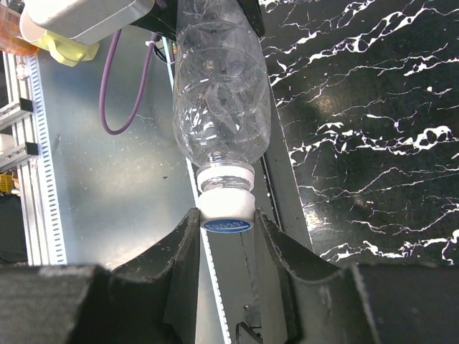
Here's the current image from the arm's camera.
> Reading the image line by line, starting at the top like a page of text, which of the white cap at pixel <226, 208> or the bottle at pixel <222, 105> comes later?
the white cap
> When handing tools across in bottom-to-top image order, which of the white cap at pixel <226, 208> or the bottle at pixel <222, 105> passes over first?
the white cap
